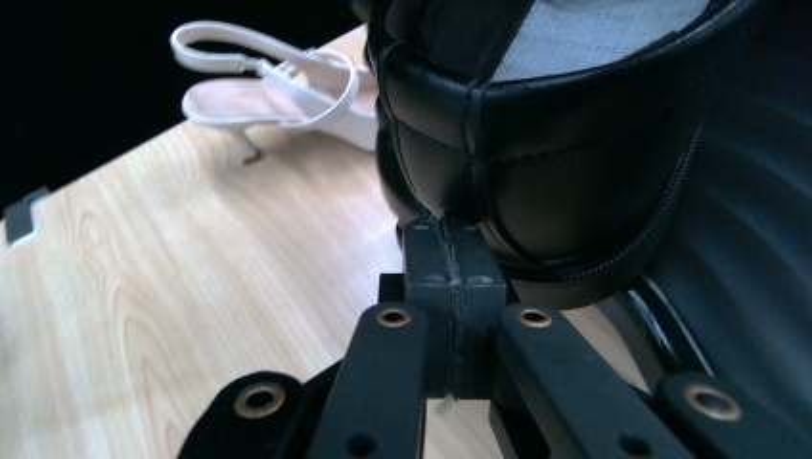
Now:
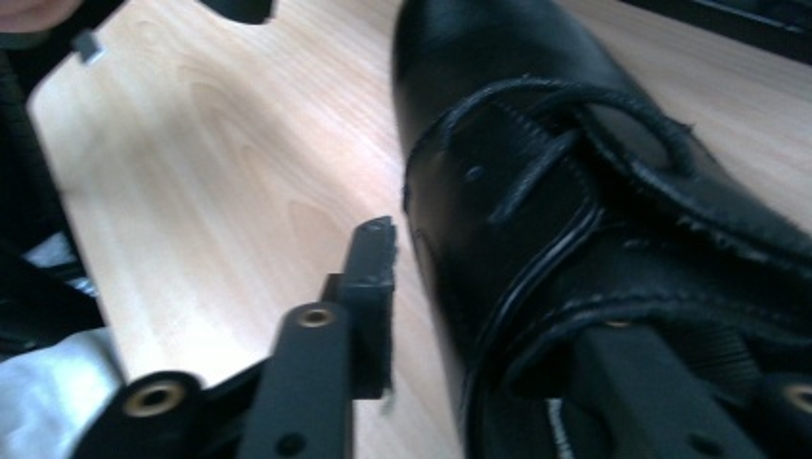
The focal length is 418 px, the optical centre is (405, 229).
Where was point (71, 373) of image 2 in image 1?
out of view
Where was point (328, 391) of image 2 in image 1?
on the gripper
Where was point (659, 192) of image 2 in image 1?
out of view
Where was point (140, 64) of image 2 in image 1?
[75, 267]
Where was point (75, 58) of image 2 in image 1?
[3, 231]
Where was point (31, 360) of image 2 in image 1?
out of view
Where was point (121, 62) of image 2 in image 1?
[53, 255]
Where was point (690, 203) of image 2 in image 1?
out of view
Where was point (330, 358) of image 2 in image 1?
on the gripper
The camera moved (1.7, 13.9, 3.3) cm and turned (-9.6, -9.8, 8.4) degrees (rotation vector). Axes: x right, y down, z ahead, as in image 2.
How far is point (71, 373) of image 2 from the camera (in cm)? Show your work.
In image 1: out of view, so can't triangulate
Depth by eye ≈ 24.3 cm
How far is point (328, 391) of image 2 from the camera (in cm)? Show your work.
In image 1: it moves with the camera, so can't triangulate
Depth by eye ≈ 5.6 cm
